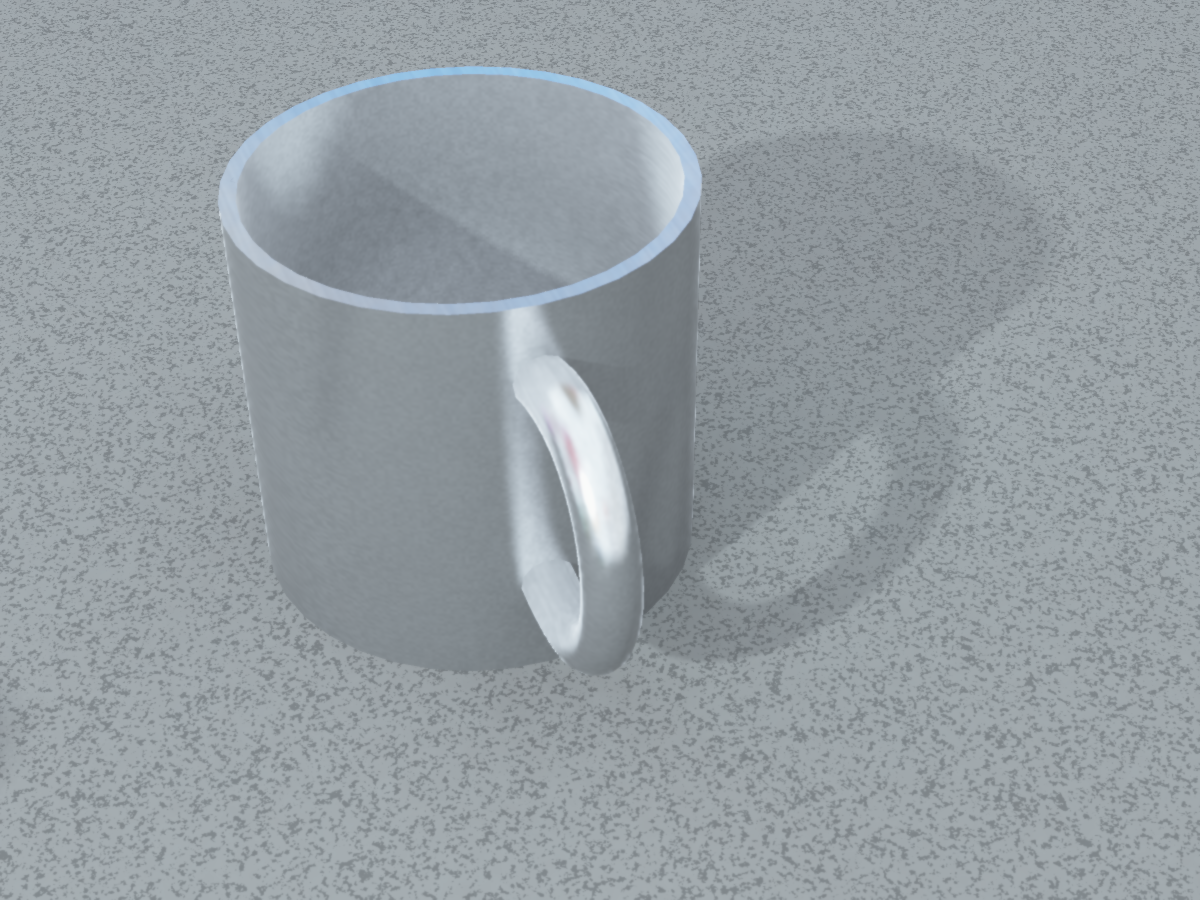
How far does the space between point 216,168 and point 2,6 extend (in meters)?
0.12

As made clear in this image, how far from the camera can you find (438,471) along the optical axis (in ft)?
1.10

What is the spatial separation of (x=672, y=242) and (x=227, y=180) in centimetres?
8.0

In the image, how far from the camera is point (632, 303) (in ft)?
1.08

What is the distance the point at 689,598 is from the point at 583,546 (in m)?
0.07

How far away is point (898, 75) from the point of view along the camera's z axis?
0.54 metres

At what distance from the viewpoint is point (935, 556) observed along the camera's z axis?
0.39 metres

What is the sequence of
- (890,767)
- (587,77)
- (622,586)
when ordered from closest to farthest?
1. (622,586)
2. (890,767)
3. (587,77)

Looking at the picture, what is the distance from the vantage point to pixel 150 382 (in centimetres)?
43.4

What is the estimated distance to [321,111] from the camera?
1.214 ft

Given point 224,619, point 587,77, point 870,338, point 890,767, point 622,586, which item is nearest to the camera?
point 622,586

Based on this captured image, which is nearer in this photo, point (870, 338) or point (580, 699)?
point (580, 699)

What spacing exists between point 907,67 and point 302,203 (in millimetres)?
227

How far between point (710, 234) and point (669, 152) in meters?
0.12

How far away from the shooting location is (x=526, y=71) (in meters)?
0.38

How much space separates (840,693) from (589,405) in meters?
0.08

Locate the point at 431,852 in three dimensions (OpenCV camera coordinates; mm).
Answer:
(-28, 66, 330)

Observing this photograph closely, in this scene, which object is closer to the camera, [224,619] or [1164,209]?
[224,619]

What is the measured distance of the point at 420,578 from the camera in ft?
1.15

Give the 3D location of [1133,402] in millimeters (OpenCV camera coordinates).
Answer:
(113, -10, 425)

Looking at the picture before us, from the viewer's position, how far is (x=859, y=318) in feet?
1.48

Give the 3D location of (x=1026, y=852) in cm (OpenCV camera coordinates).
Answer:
(7.0, 6.6, 32.9)

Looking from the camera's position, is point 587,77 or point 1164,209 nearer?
point 1164,209
